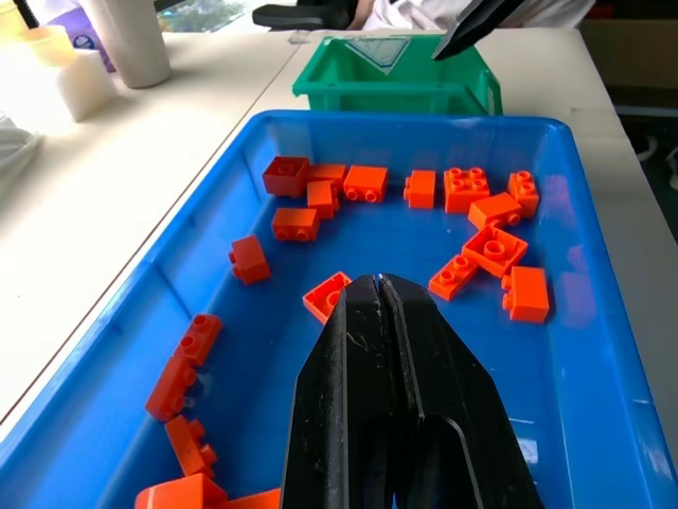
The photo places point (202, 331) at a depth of 25 cm.
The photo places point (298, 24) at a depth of 83 cm.
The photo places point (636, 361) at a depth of 15 cm.
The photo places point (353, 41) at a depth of 40 cm.
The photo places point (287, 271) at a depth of 28 cm.
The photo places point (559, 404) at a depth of 19 cm.
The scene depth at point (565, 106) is 43 cm.
